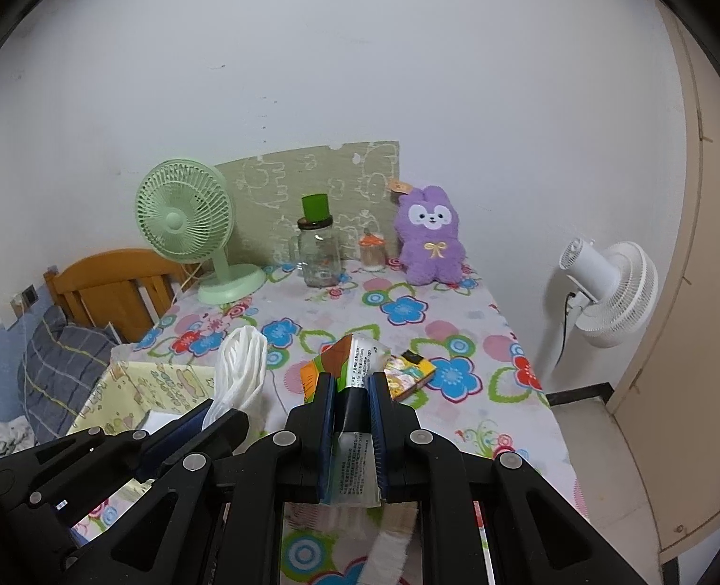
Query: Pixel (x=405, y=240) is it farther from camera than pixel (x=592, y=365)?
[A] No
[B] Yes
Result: A
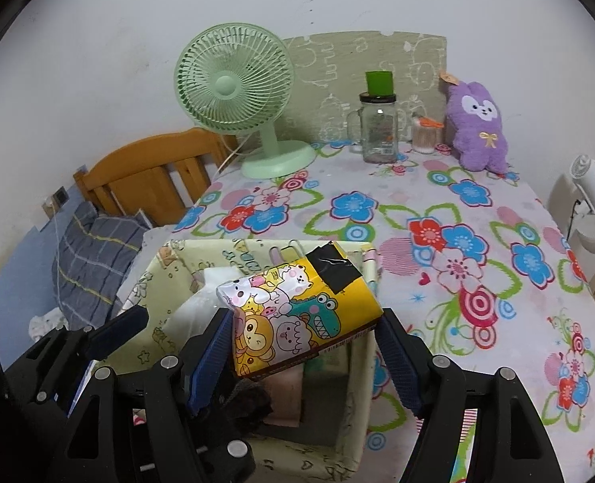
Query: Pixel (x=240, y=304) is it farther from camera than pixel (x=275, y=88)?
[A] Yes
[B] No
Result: B
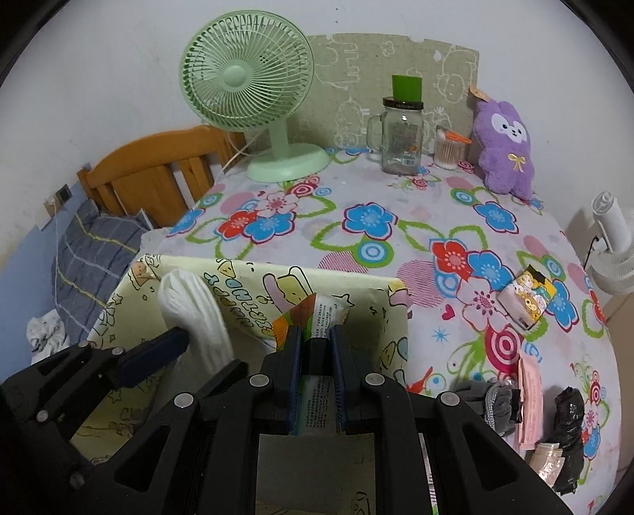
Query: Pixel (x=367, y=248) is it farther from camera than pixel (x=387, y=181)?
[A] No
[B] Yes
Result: A
